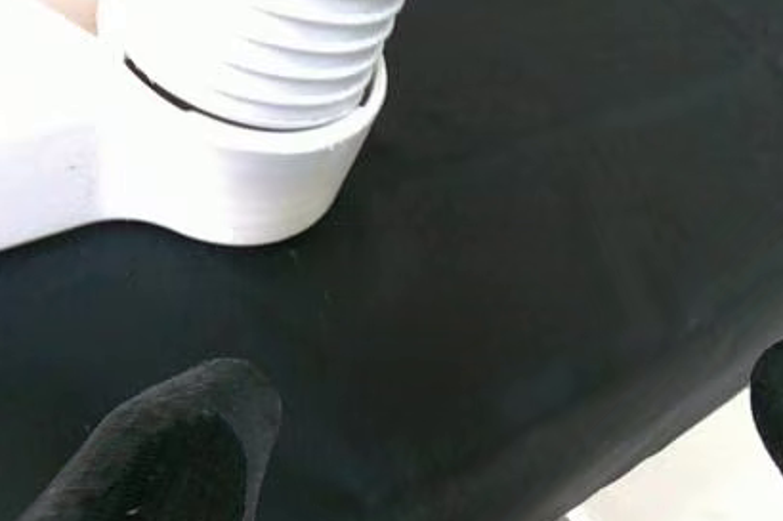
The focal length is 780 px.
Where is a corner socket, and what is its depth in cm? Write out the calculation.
Position in the image: (241, 165)
Edge pixels: (99, 159), (358, 151)
Apparent size = sqrt((358 - 99)^2 + (159 - 151)^2) = 259 px
Physical size ≈ 6.3 cm
Distance = focal length * physical size / apparent size = 780 * 6.3 / 259 = 19.0 cm
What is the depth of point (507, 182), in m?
0.261
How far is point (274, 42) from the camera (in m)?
0.159
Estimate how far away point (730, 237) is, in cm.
28.9
